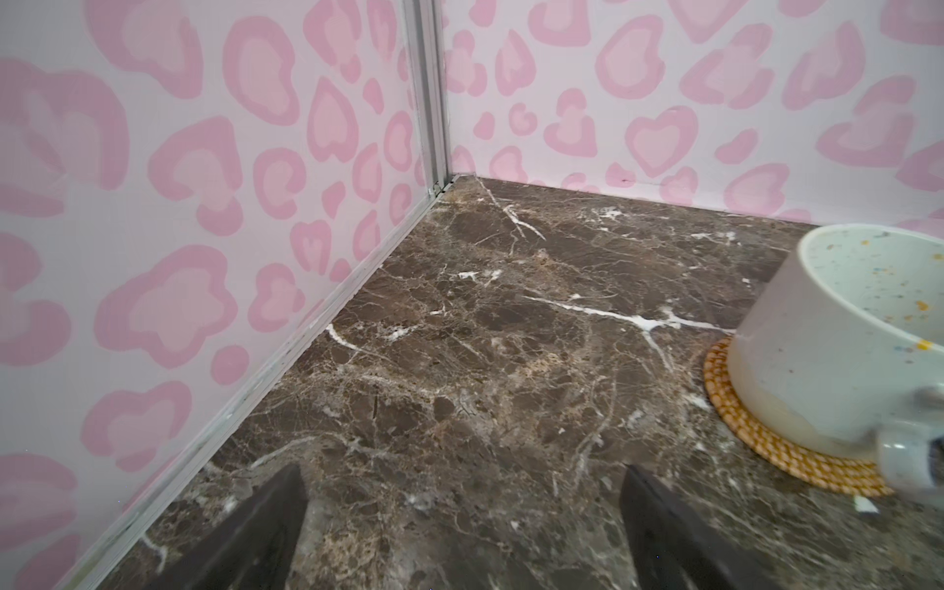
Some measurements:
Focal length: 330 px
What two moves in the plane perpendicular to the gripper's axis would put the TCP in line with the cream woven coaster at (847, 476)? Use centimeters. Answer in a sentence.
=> In the end effector's frame, pointing the fingers straight at the cream woven coaster at (847, 476) calls for a shift of 21.9 cm to the right and 8.0 cm down.
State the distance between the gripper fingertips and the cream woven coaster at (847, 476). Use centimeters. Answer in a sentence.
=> The separation between the fingertips and the cream woven coaster at (847, 476) measures 24.0 cm.
